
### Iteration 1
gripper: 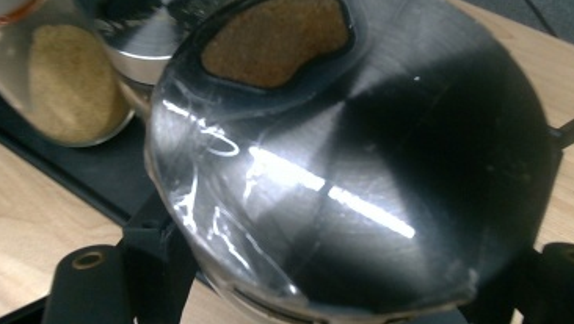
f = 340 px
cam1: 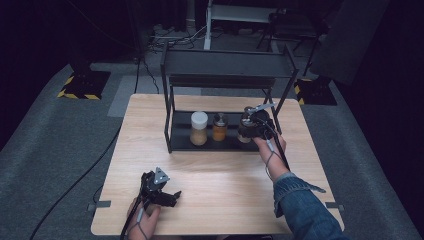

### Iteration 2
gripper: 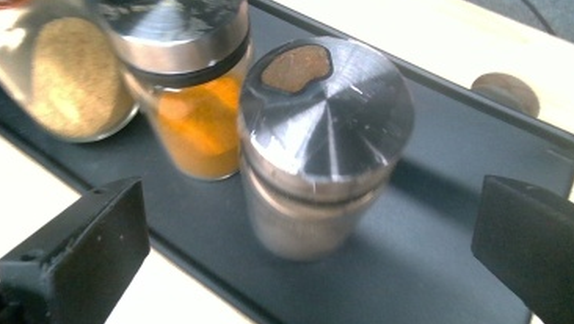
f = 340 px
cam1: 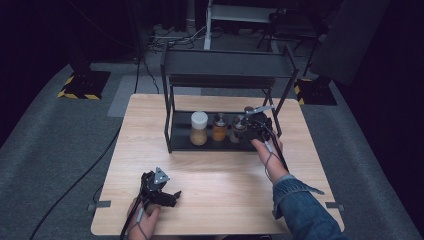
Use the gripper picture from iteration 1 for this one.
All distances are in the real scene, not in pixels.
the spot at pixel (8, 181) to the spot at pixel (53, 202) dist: 3.9 centimeters
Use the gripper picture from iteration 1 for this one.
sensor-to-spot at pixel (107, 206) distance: 21.7 centimeters
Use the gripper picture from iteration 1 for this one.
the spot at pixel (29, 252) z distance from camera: 21.3 centimeters
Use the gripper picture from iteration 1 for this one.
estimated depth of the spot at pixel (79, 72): 17.5 centimeters
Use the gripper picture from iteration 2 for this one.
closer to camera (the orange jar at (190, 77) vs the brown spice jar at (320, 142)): the brown spice jar
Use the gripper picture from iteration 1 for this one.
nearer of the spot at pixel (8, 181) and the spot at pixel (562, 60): the spot at pixel (8, 181)
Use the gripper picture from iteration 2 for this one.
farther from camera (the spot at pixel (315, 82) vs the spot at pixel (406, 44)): the spot at pixel (406, 44)
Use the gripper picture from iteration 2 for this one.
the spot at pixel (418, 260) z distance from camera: 20.5 centimeters
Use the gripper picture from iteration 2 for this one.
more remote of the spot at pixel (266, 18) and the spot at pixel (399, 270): the spot at pixel (266, 18)
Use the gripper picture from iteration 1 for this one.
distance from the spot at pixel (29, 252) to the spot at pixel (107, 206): 5.8 centimeters
